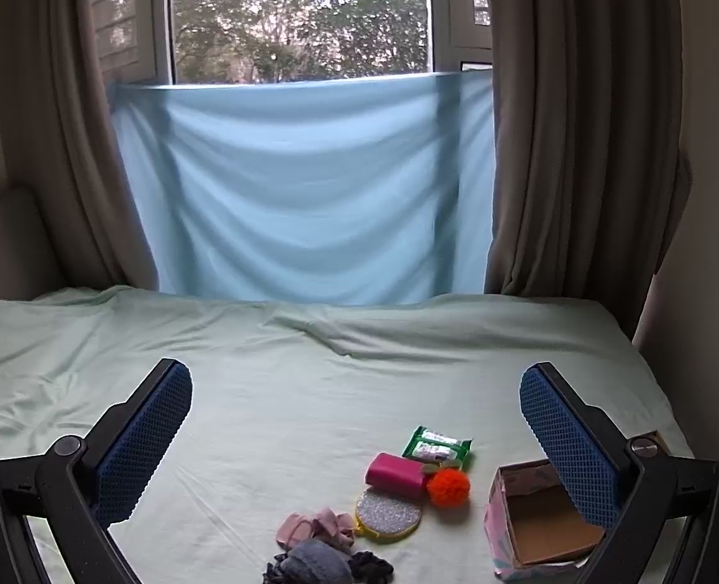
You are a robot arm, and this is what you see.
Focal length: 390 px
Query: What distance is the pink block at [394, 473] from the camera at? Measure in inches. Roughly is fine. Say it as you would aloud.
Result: Twenty-four inches.
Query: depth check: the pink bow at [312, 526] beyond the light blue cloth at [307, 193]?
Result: No.
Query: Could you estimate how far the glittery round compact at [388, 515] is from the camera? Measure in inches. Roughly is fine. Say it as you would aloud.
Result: Twenty-three inches.
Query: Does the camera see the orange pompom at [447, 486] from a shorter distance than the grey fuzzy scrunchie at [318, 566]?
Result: No.
